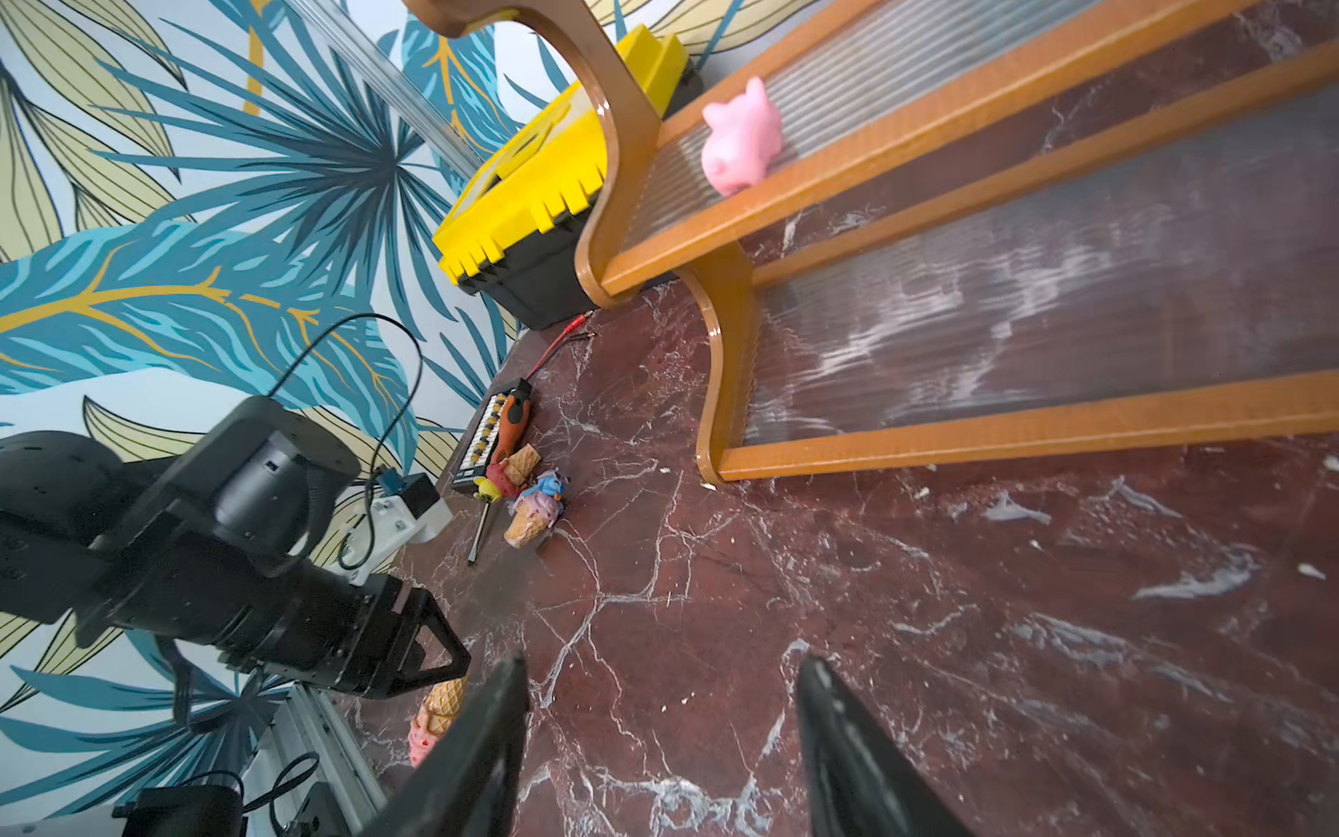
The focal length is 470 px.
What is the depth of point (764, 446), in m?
0.311
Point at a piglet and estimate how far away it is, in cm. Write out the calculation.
Position in the image: (746, 141)
Edge pixels: (701, 161), (780, 116)
Size in the image = √((780 - 701)² + (161 - 116)²) = 91 px
Physical size ≈ 3.9 cm
Depth = focal length × physical size / size in the image = 470 × 3.9 / 91 = 20.1 cm
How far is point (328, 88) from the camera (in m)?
0.656
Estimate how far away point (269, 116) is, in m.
0.609
